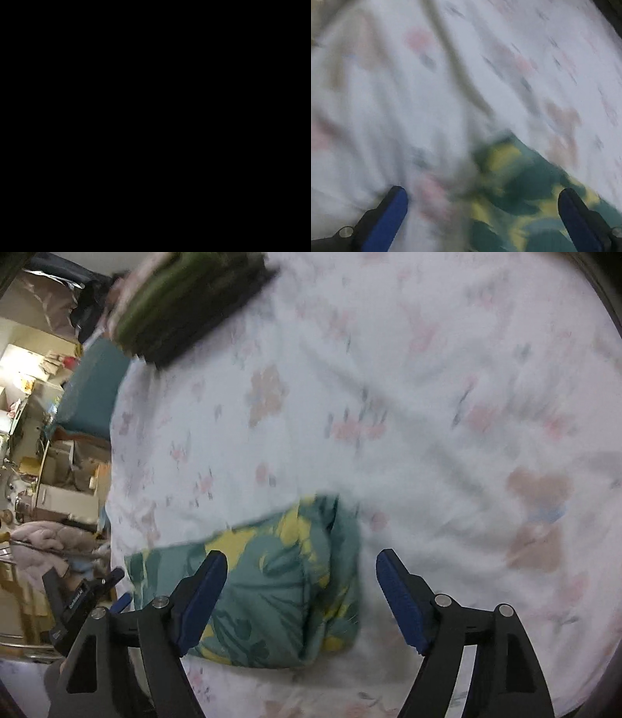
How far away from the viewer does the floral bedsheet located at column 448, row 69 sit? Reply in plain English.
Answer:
Roughly 0.141 metres.
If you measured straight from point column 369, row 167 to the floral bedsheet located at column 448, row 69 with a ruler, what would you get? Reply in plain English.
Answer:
Roughly 0.083 metres.
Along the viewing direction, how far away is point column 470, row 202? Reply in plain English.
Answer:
Roughly 0.129 metres.
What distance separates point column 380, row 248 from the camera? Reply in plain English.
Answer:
Depth: 0.074 metres.
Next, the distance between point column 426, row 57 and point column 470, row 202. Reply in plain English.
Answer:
My estimate is 0.101 metres.
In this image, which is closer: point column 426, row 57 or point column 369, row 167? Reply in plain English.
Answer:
Point column 369, row 167, by the look of it.
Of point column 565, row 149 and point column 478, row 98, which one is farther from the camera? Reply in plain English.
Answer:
Point column 565, row 149, it's more distant.
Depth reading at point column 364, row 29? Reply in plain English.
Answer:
About 0.119 metres from the camera.
